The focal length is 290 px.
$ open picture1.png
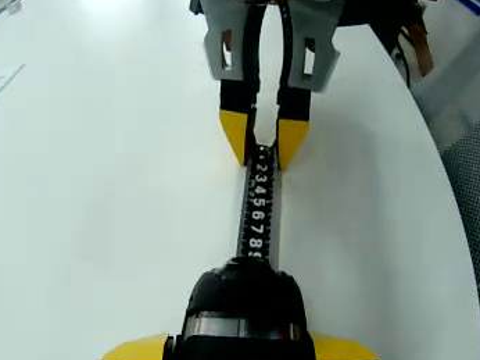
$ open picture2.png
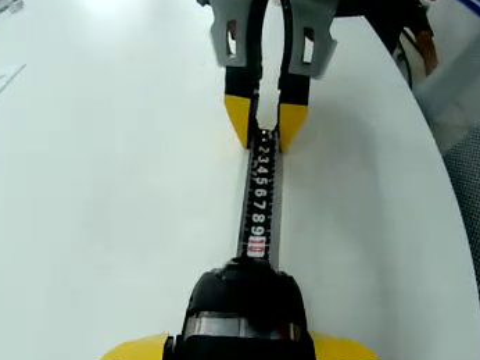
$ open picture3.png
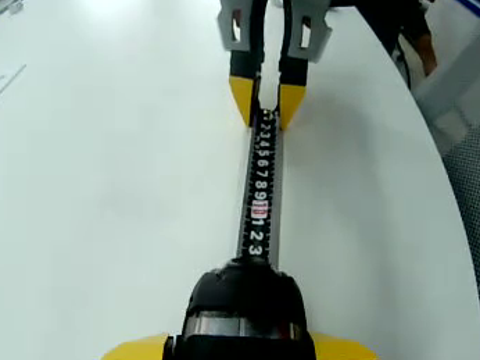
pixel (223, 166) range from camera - 23.2 centimetres
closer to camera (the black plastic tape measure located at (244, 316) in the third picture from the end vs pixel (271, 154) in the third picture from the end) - the black plastic tape measure located at (244, 316) in the third picture from the end
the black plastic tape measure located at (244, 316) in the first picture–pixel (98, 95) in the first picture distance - 29.7 centimetres
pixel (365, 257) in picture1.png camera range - 18.3 centimetres
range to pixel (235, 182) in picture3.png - 22.1 centimetres
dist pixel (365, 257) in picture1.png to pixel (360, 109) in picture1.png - 16.4 centimetres
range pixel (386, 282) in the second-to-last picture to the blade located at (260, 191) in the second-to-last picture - 10.8 centimetres
